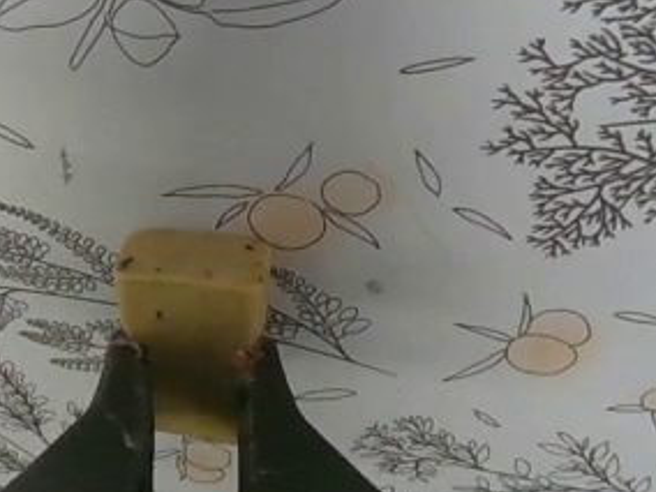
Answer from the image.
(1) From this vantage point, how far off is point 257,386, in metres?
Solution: 0.122 metres
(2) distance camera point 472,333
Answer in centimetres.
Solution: 14.9 centimetres
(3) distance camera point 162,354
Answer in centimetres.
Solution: 13.8 centimetres
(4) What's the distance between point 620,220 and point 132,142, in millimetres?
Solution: 70 millimetres
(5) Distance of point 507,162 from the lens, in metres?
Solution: 0.128 metres
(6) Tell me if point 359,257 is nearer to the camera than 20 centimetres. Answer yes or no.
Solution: yes
